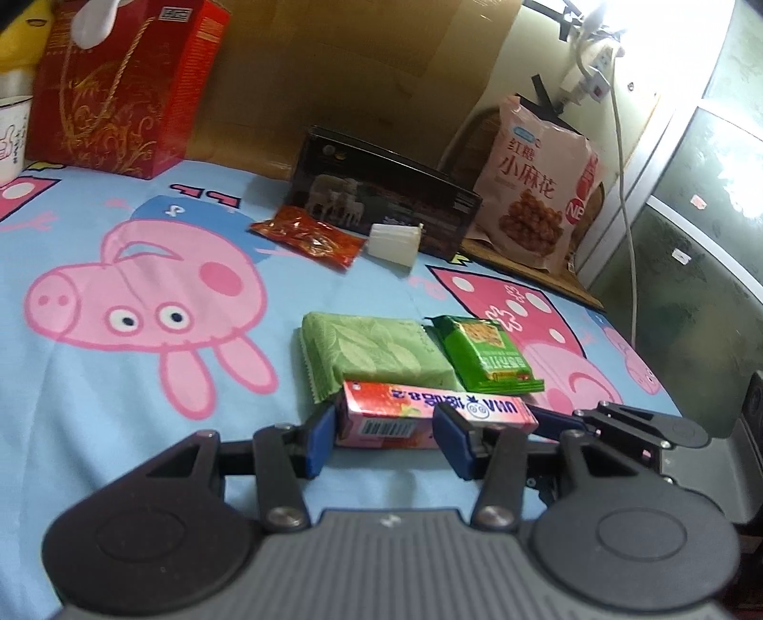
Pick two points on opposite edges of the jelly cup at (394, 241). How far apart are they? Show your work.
Physical span: about 4.7 cm
Endpoints: (368, 235), (419, 248)
Span in pixels = sqrt((419 - 368)^2 + (248 - 235)^2) = 53 px
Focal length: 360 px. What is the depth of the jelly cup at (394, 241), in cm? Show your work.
Depth = focal length * physical span / span in pixels = 360 * 4.7 / 53 = 31.9 cm
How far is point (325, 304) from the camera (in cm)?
23.5
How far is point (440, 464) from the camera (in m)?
0.171
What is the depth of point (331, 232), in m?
0.313
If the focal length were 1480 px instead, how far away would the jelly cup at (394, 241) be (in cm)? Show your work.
Depth = focal length * physical span / span in pixels = 1480 * 4.7 / 53 = 131.2 cm
